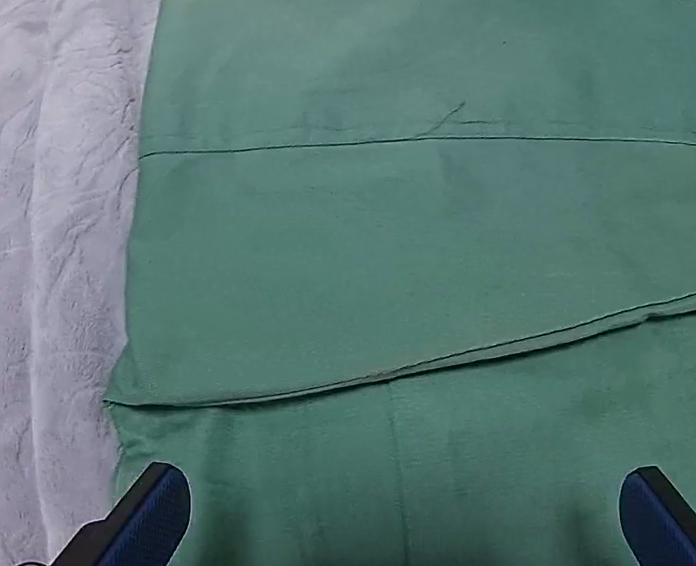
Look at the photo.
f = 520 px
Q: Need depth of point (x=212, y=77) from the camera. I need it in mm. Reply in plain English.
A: Point (x=212, y=77) is at a depth of 206 millimeters.
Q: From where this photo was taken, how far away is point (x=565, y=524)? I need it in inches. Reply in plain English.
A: The distance between the lens and point (x=565, y=524) is 5.2 inches.
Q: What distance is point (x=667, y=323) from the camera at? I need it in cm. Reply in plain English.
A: Point (x=667, y=323) sits 15.8 centimeters from the camera.
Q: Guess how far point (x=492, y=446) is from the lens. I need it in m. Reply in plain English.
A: The range from the camera to point (x=492, y=446) is 0.146 meters.
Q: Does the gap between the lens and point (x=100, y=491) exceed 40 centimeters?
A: nope
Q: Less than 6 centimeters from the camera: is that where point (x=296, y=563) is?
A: nope
